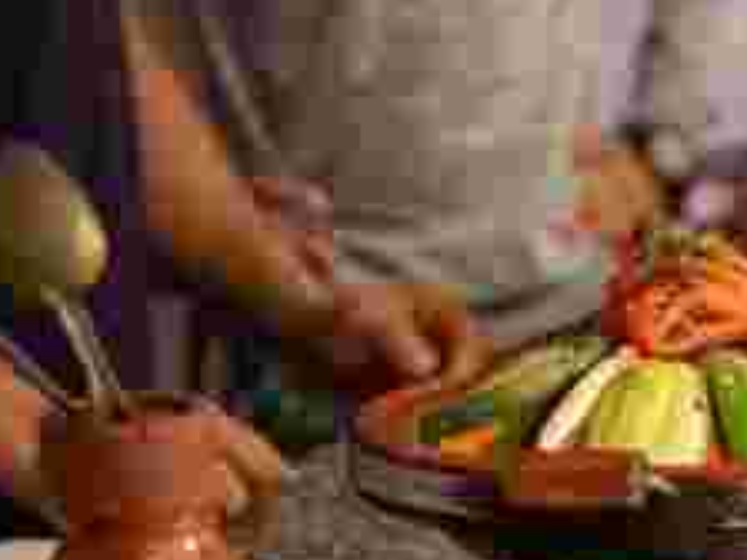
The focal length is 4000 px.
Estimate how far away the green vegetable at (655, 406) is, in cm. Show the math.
Edge pixels: (580, 435), (714, 435)
Physical span ~ 5.7 cm
Span in the image = 714 - 580 = 134 px
Depth = focal length * physical span / span in the image = 4000 * 5.7 / 134 = 170.1 cm
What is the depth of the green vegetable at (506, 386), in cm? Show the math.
Edge pixels: (429, 443), (594, 333)
Physical span ~ 8.7 cm
Span in the image = sqrt((594 - 429)**2 + (443 - 333)**2) = 198 px
Depth = focal length * physical span / span in the image = 4000 * 8.7 / 198 = 175.8 cm
